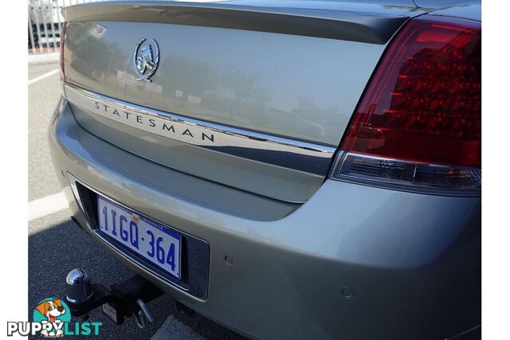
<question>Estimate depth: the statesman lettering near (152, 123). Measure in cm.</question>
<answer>Roughly 185.8 centimeters.</answer>
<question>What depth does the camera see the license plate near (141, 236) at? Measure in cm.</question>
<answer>Its depth is about 187.1 centimeters.</answer>
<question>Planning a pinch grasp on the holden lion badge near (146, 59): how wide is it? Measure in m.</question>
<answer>I'd put it at 0.064 meters.</answer>
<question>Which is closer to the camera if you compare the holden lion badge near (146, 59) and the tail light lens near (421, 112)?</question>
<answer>That's the tail light lens.</answer>
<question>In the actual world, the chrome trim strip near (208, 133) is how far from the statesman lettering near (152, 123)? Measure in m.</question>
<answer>Looks like 0.196 meters.</answer>
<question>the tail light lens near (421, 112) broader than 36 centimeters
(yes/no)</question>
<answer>No.</answer>
